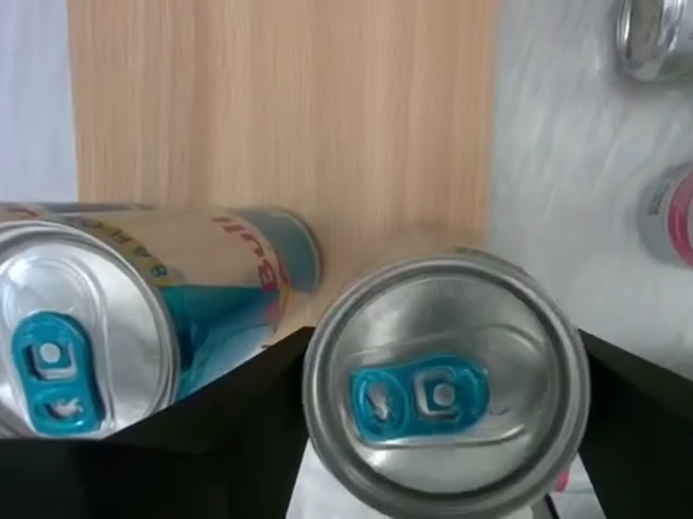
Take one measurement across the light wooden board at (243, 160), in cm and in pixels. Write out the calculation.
Real size ≈ 18.7 cm
Edge pixels: (78, 160), (488, 160)
Apparent size = 488 − 78 = 410 px
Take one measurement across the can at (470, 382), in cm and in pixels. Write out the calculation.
Real size ≈ 5.0 cm
Edge pixels: (303, 382), (588, 382)
Apparent size = 588 − 303 = 285 px
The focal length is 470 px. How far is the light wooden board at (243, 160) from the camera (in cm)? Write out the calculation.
Depth = focal length × real size / apparent size = 470 × 18.7 / 410 = 21.4 cm
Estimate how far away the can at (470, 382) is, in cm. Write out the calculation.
Depth = focal length × real size / apparent size = 470 × 5.0 / 285 = 8.2 cm
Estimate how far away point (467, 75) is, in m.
0.20
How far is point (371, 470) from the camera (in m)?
0.09
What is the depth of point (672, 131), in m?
0.24
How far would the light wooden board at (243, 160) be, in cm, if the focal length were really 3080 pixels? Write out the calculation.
Depth = focal length × real size / apparent size = 3080 × 18.7 / 410 = 140.5 cm
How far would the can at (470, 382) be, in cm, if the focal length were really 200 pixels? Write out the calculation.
Depth = focal length × real size / apparent size = 200 × 5.0 / 285 = 3.5 cm
